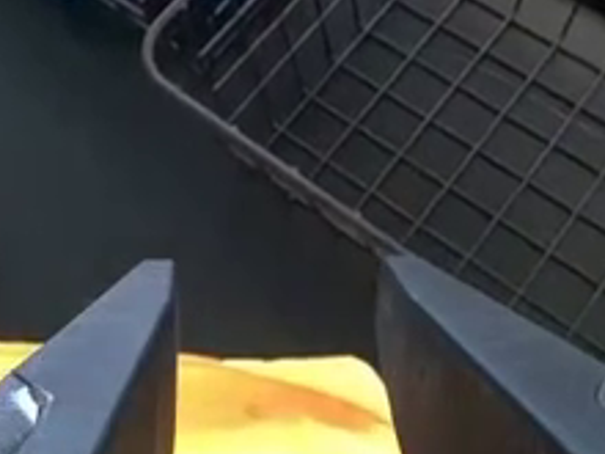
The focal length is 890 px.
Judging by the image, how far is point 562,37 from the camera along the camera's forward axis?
47.3 cm

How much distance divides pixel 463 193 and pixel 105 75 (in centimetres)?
19.0

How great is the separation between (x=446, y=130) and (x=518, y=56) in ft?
0.195

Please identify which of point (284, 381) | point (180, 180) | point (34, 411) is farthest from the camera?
point (180, 180)

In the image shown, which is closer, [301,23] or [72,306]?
[72,306]

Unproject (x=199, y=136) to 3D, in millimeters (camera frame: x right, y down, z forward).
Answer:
(-53, -46, 449)

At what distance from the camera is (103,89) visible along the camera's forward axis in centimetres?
45.5

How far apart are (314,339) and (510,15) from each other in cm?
20.1

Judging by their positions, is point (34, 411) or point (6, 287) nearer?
point (34, 411)

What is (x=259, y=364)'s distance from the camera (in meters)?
0.399

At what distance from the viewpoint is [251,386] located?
0.393 meters

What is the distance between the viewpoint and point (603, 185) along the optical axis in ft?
1.478

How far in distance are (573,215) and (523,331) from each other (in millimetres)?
371

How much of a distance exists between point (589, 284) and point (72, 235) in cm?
24.4

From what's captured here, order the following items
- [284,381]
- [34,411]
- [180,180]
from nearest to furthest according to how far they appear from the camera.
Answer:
[34,411]
[284,381]
[180,180]

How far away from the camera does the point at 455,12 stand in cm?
47.9

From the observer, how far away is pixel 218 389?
1.284 ft

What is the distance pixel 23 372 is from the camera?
74 mm

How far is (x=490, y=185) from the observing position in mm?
448

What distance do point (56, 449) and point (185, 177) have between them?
384mm

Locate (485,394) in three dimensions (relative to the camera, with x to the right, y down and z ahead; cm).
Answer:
(1.6, 1.4, 8.1)

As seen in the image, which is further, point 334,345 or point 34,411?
point 334,345

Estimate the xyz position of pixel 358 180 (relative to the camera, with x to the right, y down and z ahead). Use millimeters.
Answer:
(26, -23, 442)
